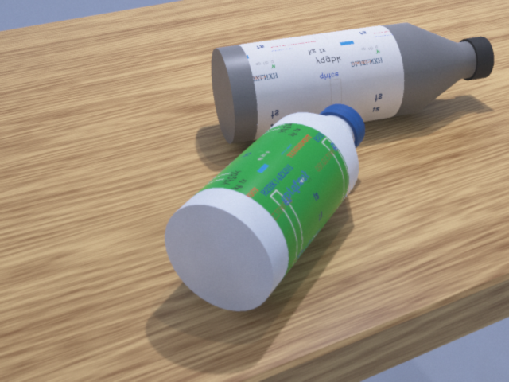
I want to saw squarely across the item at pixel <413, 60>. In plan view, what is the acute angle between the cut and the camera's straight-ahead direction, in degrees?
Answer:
16 degrees
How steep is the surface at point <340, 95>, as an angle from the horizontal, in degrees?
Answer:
87 degrees
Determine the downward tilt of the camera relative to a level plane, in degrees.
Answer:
31 degrees
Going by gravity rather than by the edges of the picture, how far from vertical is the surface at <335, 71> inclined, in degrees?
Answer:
33 degrees
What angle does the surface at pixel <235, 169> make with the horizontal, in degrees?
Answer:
18 degrees
